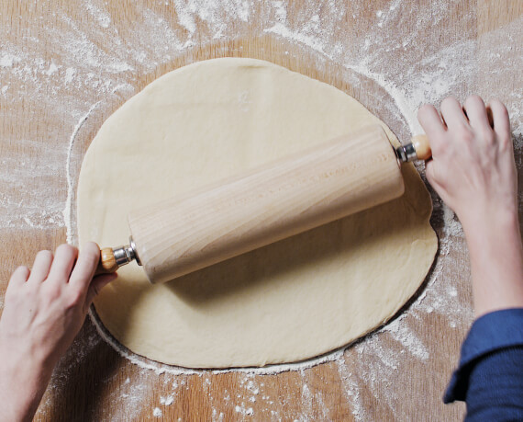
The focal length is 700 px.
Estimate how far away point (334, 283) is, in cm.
76.2
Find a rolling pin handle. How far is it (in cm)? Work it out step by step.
Location: (116, 257)
Edges: (96, 269), (135, 248)
Apparent size = sqrt((135 - 96)^2 + (269 - 248)^2) = 44 px
Real size: about 4.5 cm
Distance = focal length * real size / apparent size = 700 * 4.5 / 44 = 71.6 cm
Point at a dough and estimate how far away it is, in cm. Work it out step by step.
Location: (261, 279)
Edges: (107, 119), (380, 324)
Apparent size = sqrt((380 - 107)^2 + (324 - 119)^2) = 341 px
Real size: about 37.3 cm
Distance = focal length * real size / apparent size = 700 * 37.3 / 341 = 76.6 cm
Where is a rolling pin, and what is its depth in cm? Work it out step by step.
Location: (266, 205)
Edges: (98, 268), (428, 147)
Apparent size = sqrt((428 - 98)^2 + (268 - 147)^2) = 351 px
Real size: about 34.9 cm
Distance = focal length * real size / apparent size = 700 * 34.9 / 351 = 69.6 cm
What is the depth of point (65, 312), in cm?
71.9
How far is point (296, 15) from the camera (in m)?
0.807
